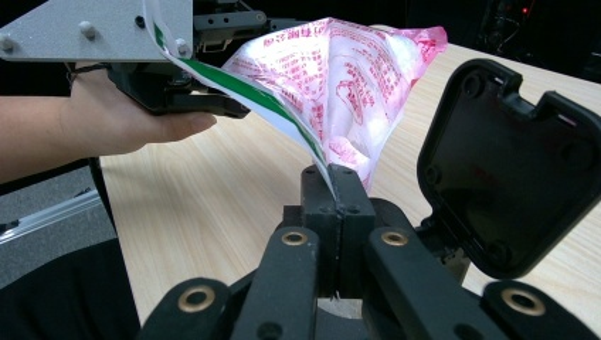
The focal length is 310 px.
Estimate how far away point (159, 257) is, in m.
0.258
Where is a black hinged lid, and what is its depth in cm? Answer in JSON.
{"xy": [509, 163], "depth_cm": 11.4}
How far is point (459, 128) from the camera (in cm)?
13.7
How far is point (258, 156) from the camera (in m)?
0.352
